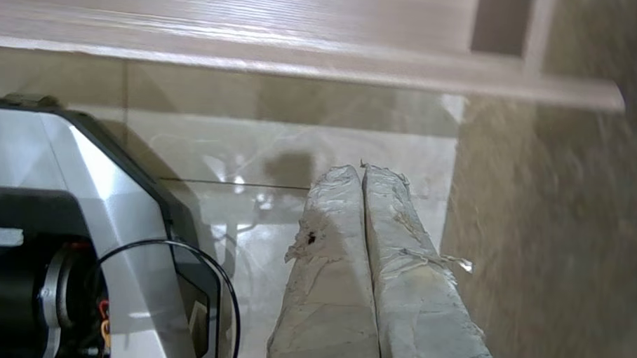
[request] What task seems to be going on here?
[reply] Unclear, maybe approaching the wooden furniture
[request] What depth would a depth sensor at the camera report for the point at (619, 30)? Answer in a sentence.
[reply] The scene depth at the point at (619, 30) is 44.6 cm.
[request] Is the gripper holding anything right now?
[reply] No, the two wrapped fingers look closed together with nothing visible between them.
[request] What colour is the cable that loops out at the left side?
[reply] The cable is black.
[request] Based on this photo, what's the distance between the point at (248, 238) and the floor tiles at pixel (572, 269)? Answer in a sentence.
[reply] The point at (248, 238) and the floor tiles at pixel (572, 269) sit about 50.1 cm from each other.
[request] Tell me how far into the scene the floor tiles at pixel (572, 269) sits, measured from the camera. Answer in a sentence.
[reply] The camera is separated from the floor tiles at pixel (572, 269) by 48.9 cm.
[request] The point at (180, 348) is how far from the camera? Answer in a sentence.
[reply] Looking through the camera, the point at (180, 348) is about 59.9 cm away.
